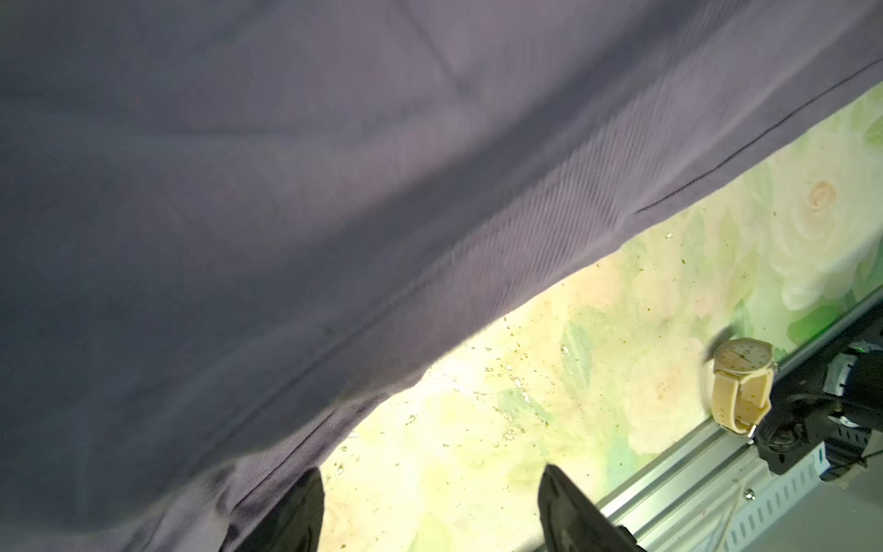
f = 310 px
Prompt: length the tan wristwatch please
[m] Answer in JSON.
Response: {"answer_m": 0.07}

